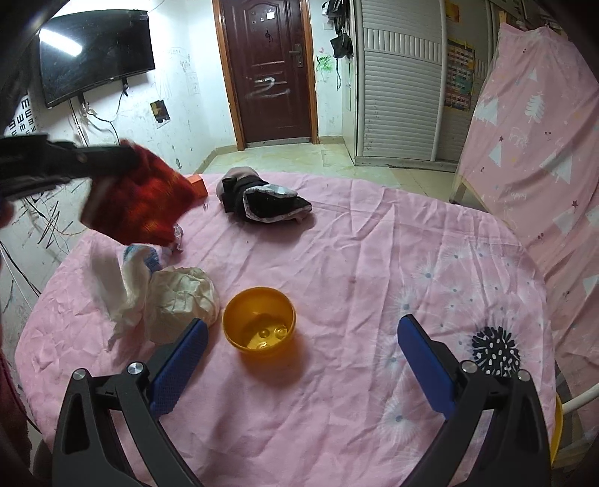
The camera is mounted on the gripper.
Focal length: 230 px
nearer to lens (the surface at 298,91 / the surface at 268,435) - the surface at 268,435
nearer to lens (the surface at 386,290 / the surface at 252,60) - the surface at 386,290
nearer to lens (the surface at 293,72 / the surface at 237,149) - the surface at 293,72
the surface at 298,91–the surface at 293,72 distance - 0.23m
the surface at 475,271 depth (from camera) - 0.15m
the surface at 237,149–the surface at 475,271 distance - 2.64m
